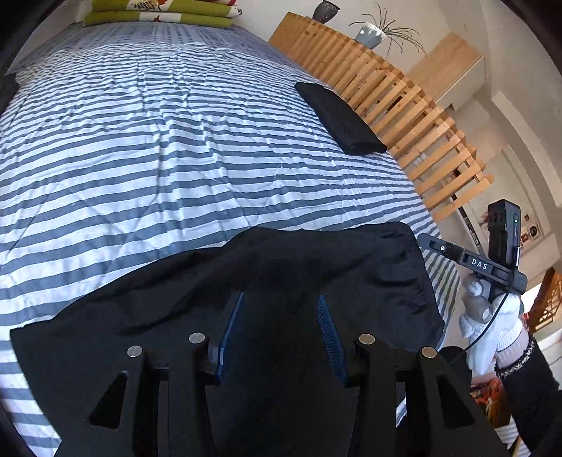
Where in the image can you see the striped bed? (176,141)
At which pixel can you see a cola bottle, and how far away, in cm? no cola bottle in view
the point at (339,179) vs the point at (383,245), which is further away point at (339,179)
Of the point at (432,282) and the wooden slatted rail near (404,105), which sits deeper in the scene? wooden slatted rail near (404,105)
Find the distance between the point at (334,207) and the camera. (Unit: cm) 29.3
